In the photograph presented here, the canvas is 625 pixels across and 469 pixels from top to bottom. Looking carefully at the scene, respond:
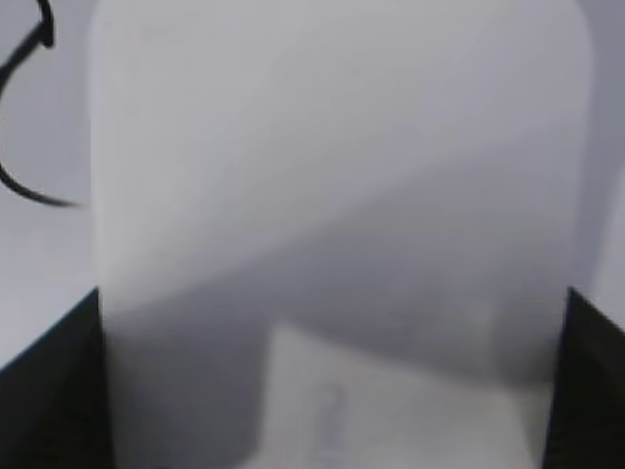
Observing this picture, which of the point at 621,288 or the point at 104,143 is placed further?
the point at 621,288

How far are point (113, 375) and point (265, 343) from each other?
0.069 feet

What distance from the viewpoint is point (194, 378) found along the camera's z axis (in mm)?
101

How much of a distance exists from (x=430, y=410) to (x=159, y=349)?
0.122 feet

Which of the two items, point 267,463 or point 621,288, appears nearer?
point 267,463

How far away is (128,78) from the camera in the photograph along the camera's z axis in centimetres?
8.7

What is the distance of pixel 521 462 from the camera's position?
0.342ft

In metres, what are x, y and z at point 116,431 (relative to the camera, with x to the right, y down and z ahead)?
(-0.027, 0.027, 0.105)

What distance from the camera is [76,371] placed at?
91 millimetres

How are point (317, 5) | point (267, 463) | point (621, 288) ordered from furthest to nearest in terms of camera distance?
point (621, 288)
point (267, 463)
point (317, 5)

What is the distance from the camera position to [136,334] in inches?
3.91

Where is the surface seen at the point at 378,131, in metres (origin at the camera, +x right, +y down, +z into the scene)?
(0.008, -0.013, 0.089)

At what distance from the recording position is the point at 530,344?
0.321ft

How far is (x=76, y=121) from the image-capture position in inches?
6.92

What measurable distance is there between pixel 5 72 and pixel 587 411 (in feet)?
0.48

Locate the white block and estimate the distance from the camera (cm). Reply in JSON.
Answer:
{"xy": [344, 173], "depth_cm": 9.1}

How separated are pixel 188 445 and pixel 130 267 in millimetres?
27

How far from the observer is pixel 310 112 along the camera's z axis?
0.290 feet
